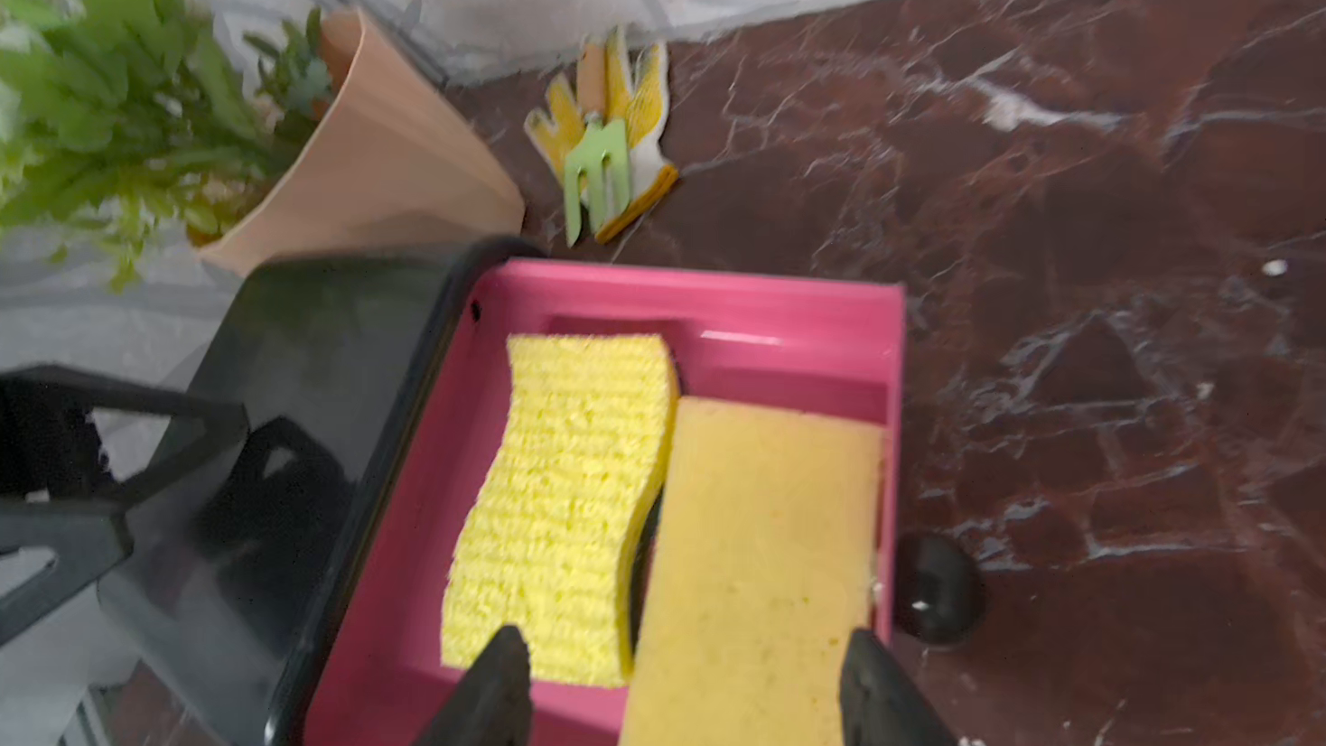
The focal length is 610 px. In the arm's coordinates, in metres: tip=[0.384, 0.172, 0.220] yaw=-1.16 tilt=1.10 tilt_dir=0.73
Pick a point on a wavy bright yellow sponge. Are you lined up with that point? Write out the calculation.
Wavy bright yellow sponge: at (573, 492)
Going straight down, the gripper lands at: (950, 689)
Offset right in the image ≈ -0.088 m
Offset up in the image ≈ 0.053 m
Image right, in the arm's axes = (cos(yaw), sin(yaw)) = (cos(-1.16), sin(-1.16)) = (0.399, -0.917)
Image up, in the arm's axes = (-sin(yaw), cos(yaw)) = (0.917, 0.399)
Move = offset right × image right + offset up × image up = -0.088 × (0.399, -0.917) + 0.053 × (0.917, 0.399) = (0.013, 0.102) m
Target = tip + move = (0.384, 0.172) + (0.013, 0.102) = (0.397, 0.274) m
Distance to move = √(0.013² + 0.102²) = 0.103 m
Lined up (within 0.02 m)? 0.103 ≥ 0.02, so no
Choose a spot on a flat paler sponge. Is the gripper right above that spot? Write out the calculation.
Flat paler sponge: at (758, 582)
Going straight down, the gripper lands at: (950, 689)
Offset right in the image ≈ -0.030 m
Offset up in the image ≈ 0.024 m
Image right, in the arm's axes = (cos(yaw), sin(yaw)) = (cos(-1.16), sin(-1.16)) = (0.399, -0.917)
Image up, in the arm's axes = (-sin(yaw), cos(yaw)) = (0.917, 0.399)
Move = offset right × image right + offset up × image up = -0.030 × (0.399, -0.917) + 0.024 × (0.917, 0.399) = (0.010, 0.037) m
Target = tip + move = (0.384, 0.172) + (0.010, 0.037) = (0.394, 0.209) m
Distance to move = √(0.010² + 0.037²) = 0.038 m
Lined up (within 0.02 m)? 0.038 ≥ 0.02, so no
